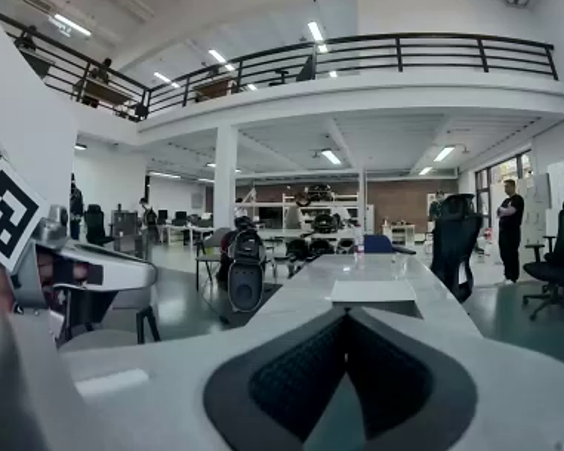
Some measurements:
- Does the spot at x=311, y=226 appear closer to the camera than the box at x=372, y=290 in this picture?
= no
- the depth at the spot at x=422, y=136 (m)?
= 3.592
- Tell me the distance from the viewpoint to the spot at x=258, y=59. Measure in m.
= 3.398
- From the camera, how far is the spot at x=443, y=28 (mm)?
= 1977
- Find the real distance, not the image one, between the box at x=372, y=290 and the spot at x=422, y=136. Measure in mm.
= 4307
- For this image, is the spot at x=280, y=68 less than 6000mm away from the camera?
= yes
